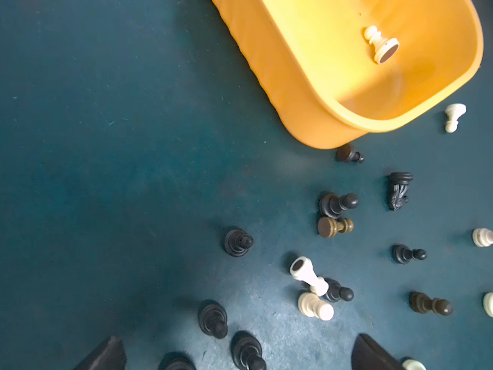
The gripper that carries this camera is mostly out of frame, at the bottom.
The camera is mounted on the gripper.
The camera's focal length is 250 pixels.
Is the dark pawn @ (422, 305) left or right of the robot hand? Right
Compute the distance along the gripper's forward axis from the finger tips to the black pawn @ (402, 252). 11.0 cm
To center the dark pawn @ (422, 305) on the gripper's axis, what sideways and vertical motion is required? 15.0 cm right / 6.5 cm down
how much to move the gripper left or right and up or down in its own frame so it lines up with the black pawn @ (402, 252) 13.8 cm right / 3.3 cm down
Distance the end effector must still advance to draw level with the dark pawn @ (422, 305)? 8.6 cm
